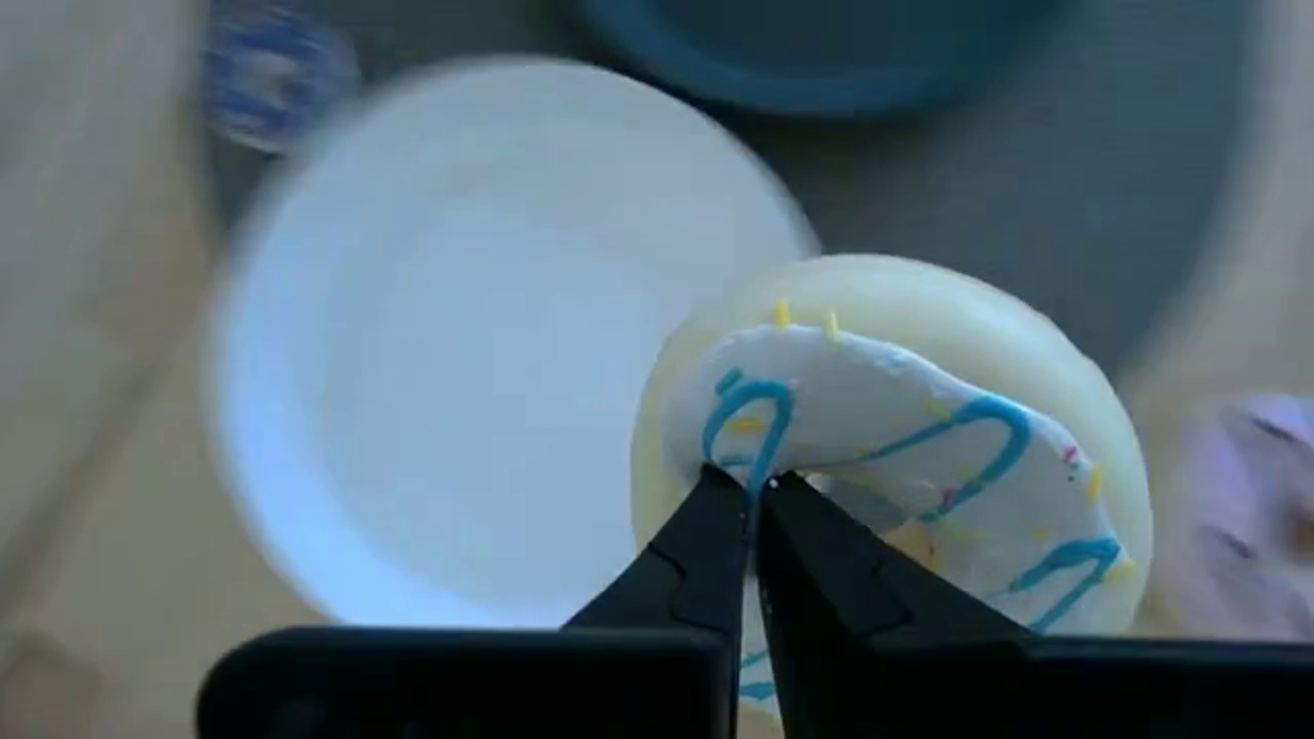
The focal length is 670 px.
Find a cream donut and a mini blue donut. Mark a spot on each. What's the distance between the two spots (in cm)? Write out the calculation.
Cream donut: pixel (873, 372), depth ≈ 9.2 cm
Mini blue donut: pixel (280, 70), depth ≈ 23.6 cm
Gap in the image plane ≈ 19.9 cm
Depth gap = 23.6 - 9.2 = 14.4 cm
Distance = √(gap in the image plane² + depth gap²) = √(19.9² + 14.4²) = 24.6 cm
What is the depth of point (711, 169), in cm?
21.3
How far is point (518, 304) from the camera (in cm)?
21.9
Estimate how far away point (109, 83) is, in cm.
24.1
